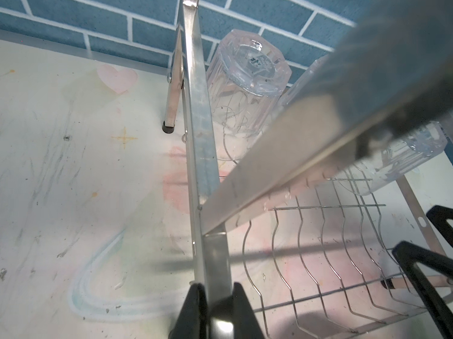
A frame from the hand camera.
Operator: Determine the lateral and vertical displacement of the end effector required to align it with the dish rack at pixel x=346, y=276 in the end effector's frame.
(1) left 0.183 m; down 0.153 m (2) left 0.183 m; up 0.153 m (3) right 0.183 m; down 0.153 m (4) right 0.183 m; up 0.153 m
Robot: (3)
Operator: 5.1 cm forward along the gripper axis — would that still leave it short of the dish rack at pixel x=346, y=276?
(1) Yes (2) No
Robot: (1)
